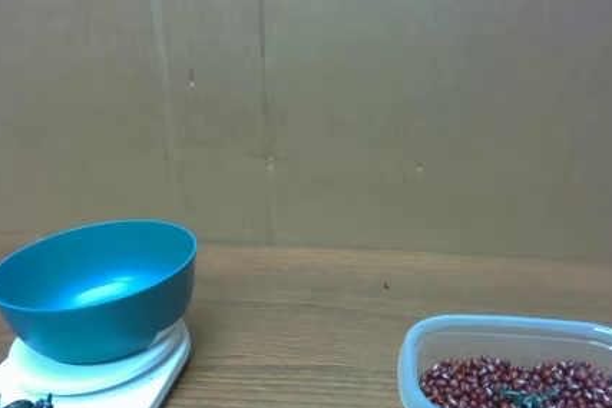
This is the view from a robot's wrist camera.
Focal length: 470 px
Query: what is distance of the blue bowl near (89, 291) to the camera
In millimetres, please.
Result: Approximately 449 millimetres
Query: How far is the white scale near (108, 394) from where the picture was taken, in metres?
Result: Approximately 0.35 metres
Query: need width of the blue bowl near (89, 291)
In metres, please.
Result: Approximately 0.14 metres
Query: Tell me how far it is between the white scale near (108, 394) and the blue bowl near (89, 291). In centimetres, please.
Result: Approximately 13 centimetres
